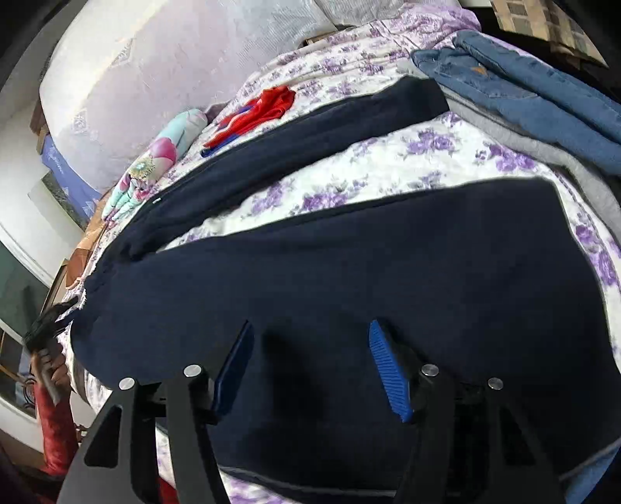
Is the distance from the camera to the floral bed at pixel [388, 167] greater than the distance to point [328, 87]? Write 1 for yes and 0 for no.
0

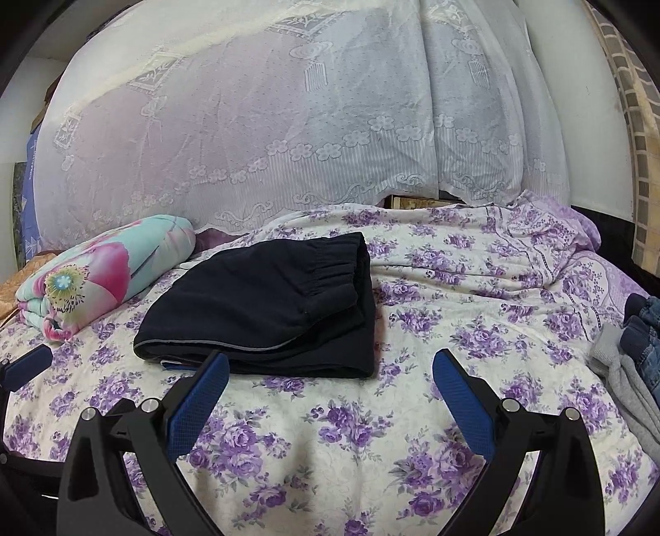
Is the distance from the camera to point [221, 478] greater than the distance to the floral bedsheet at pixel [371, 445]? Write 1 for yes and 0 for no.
0

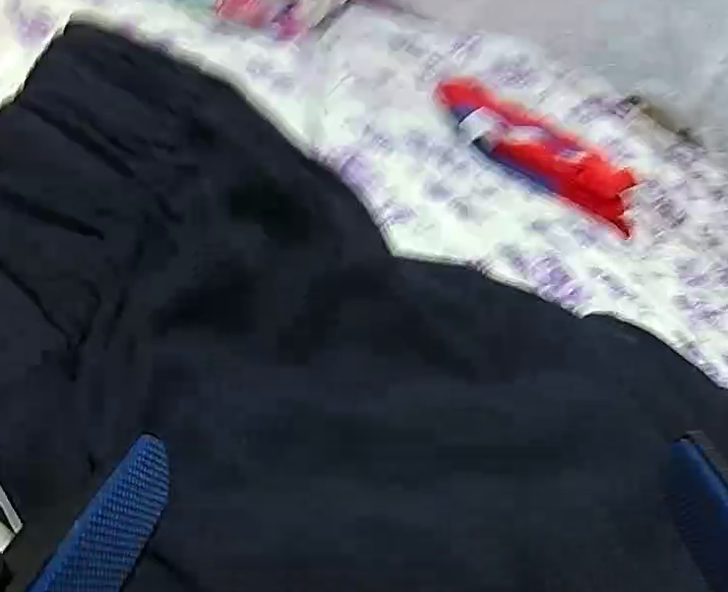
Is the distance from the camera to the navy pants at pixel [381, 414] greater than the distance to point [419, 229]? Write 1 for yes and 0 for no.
0

